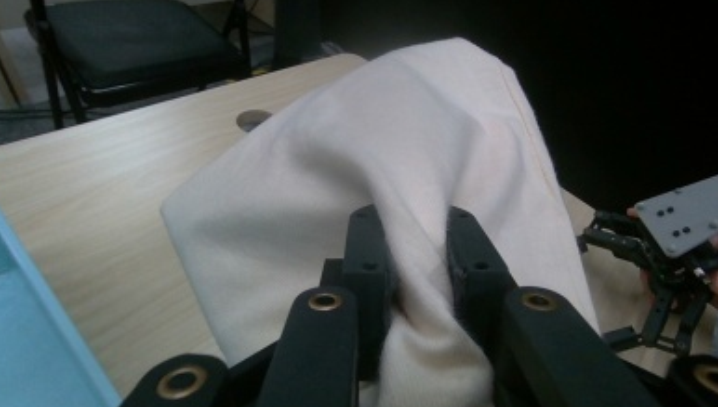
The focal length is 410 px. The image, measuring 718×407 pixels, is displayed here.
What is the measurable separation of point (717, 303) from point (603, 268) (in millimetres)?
99

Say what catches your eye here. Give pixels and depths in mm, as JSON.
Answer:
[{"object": "pale fabric", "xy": [413, 220], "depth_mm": 96}]

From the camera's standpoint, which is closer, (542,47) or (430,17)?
(542,47)

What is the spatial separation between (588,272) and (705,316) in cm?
14.0

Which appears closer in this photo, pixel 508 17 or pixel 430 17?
pixel 508 17

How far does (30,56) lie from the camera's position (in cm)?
135.9

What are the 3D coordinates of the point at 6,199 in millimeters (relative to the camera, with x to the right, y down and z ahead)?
(-294, -3, 343)

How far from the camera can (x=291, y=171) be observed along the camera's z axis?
0.512ft

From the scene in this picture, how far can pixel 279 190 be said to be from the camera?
154 mm

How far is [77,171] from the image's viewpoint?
1.245 feet

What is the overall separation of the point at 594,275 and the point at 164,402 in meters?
0.460

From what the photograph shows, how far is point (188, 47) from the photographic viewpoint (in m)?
1.026

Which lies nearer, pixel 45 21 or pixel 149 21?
pixel 45 21

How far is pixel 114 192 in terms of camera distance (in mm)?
373

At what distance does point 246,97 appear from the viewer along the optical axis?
52.1cm

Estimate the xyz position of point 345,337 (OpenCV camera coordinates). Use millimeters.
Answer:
(-2, 21, 62)

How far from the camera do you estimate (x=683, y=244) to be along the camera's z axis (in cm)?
30.5

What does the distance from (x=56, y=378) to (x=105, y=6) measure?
1124mm
